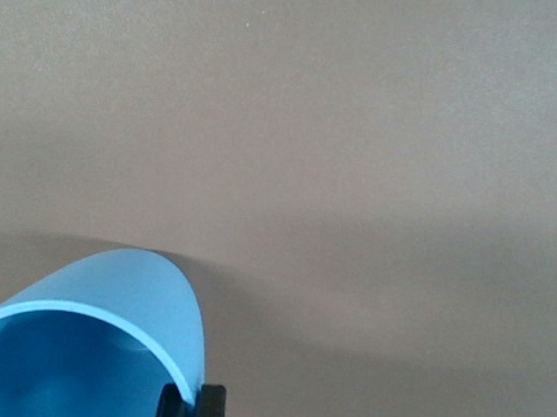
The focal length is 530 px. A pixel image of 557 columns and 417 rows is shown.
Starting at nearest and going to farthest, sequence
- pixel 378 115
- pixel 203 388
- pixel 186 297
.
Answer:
1. pixel 203 388
2. pixel 186 297
3. pixel 378 115

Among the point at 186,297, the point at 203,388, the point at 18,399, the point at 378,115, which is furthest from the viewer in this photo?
the point at 378,115

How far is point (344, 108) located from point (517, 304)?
0.123m

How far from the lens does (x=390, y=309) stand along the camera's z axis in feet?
0.823

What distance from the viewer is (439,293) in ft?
0.824

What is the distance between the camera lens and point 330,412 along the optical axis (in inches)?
10.19

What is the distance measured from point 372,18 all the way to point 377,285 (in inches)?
4.60

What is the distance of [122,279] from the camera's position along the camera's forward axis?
0.571 ft

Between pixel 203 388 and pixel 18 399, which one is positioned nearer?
pixel 203 388

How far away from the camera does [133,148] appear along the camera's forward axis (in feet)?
0.752

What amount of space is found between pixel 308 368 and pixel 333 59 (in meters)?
0.142

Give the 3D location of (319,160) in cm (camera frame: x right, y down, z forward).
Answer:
(1.7, -2.1, 23.6)

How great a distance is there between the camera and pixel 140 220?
0.235 metres

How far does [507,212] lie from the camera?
24.6 cm

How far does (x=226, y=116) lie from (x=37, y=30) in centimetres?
8.8

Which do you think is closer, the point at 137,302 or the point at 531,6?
the point at 137,302

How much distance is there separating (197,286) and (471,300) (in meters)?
0.127

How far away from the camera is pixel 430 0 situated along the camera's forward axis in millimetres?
227

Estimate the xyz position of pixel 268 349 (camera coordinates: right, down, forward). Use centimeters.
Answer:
(-0.5, 6.7, 25.1)

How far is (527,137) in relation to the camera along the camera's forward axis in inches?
9.47

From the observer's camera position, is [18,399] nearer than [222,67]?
Yes

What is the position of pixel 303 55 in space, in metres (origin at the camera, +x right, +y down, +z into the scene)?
(0.010, -0.065, 0.227)

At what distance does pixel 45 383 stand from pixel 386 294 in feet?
0.499
